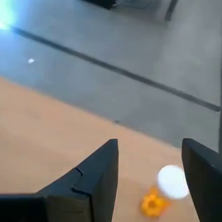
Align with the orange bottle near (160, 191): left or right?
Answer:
right
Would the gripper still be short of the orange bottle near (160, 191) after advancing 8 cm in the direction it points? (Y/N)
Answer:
N
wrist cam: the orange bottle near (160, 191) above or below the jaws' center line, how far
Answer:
6 cm down
